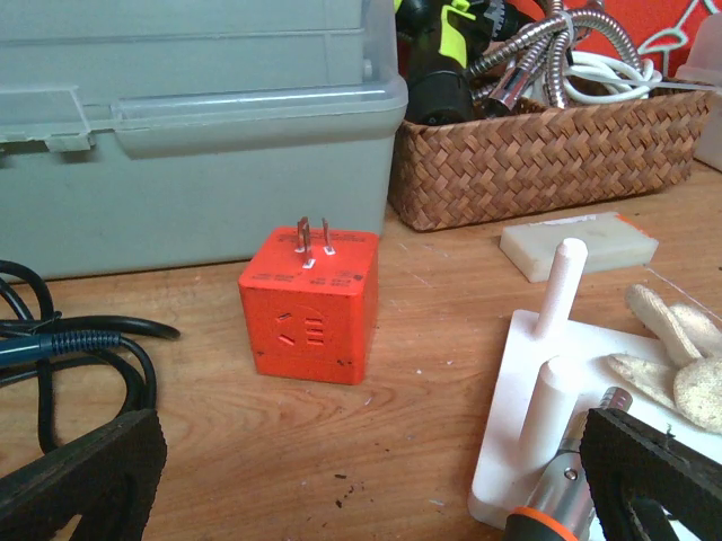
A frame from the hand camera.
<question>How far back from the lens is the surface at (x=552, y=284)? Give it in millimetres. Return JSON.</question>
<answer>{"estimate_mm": 210}</answer>
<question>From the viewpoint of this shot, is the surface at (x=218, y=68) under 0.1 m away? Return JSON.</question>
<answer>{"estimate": false}</answer>
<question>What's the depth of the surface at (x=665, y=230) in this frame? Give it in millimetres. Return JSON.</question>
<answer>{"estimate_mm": 350}</answer>
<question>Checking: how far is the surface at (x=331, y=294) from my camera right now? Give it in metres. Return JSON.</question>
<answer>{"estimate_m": 0.197}</answer>
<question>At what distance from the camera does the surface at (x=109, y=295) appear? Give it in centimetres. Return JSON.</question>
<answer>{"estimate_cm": 29.5}</answer>
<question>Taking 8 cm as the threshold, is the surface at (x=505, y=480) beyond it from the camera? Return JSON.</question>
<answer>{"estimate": true}</answer>
